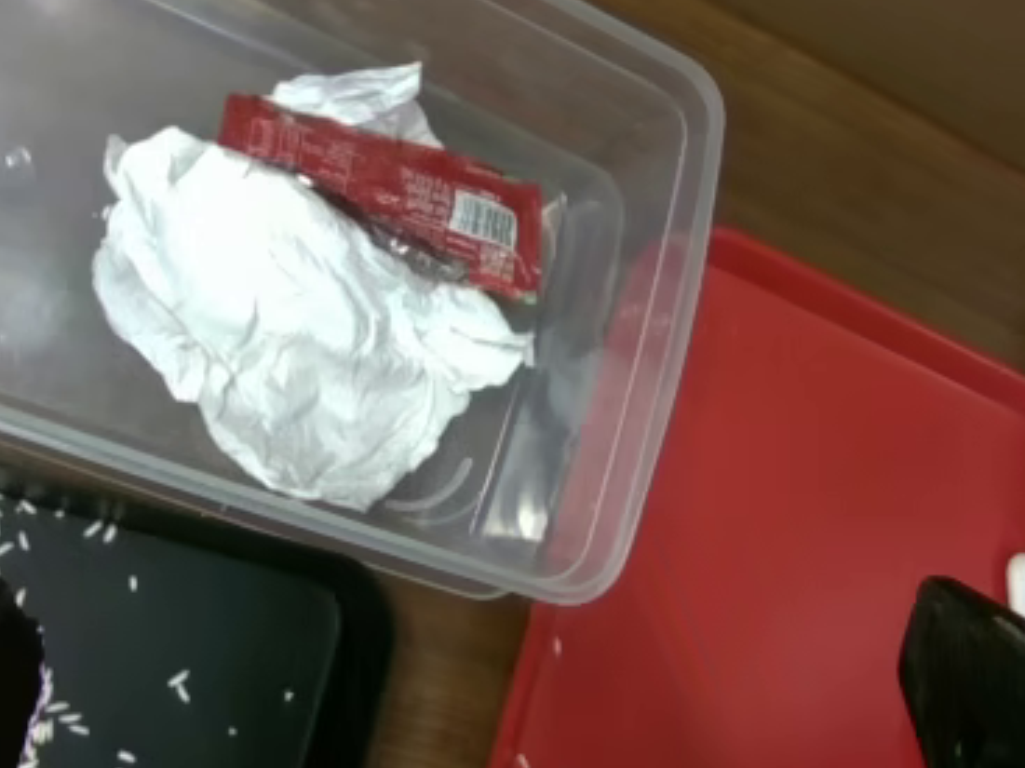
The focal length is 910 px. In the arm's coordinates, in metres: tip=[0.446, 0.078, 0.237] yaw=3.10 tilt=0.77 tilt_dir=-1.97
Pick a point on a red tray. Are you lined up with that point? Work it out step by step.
Red tray: pixel (875, 464)
Going straight down, the gripper lands at: (242, 566)
Error right in the picture ≈ 0.284 m
Error up in the picture ≈ 0.044 m
Picture right, in the arm's axes = (cos(yaw), sin(yaw)) = (cos(3.10), sin(3.10)) = (-0.999, 0.042)
Picture up, in the arm's axes = (-sin(yaw), cos(yaw)) = (-0.042, -0.999)
Move = error right × picture right + error up × picture up = 0.284 × (-0.999, 0.042) + 0.044 × (-0.042, -0.999) = (-0.286, -0.032) m
New position = tip + move = (0.446, 0.078) + (-0.286, -0.032) = (0.160, 0.046) m
Distance to move = √((-0.286)² + (-0.032)²) = 0.288 m
Lined up (within 0.02 m)? 0.288 ≥ 0.02, so no
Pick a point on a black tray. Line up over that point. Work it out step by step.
Black tray: pixel (255, 610)
Going straight down, the gripper lands at: (242, 566)
Error right in the picture ≈ 0.006 m
Error up in the picture ≈ -0.015 m
Picture right, in the arm's axes = (cos(yaw), sin(yaw)) = (cos(3.10), sin(3.10)) = (-0.999, 0.042)
Picture up, in the arm's axes = (-sin(yaw), cos(yaw)) = (-0.042, -0.999)
Move = error right × picture right + error up × picture up = 0.006 × (-0.999, 0.042) + (-0.015) × (-0.042, -0.999) = (-0.005, 0.015) m
New position = tip + move = (0.446, 0.078) + (-0.005, 0.015) = (0.441, 0.093) m
Distance to move = √((-0.005)² + 0.015²) = 0.016 m
Lined up already (within 0.02 m)? 0.016 < 0.02, so yes
